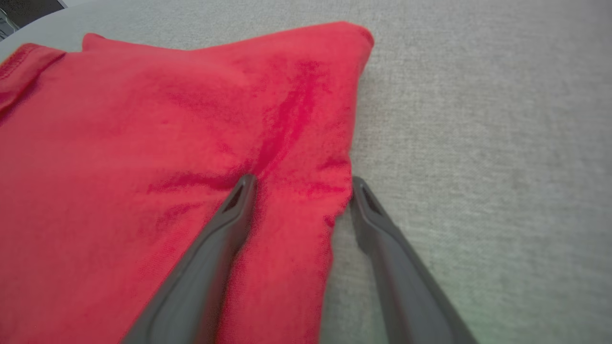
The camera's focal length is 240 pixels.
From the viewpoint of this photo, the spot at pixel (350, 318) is 7.6 centimetres away.
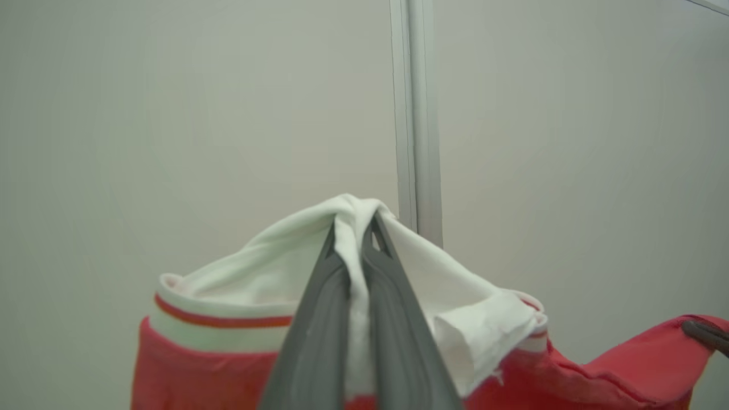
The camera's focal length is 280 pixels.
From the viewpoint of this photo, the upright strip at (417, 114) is 41.4 centimetres away.
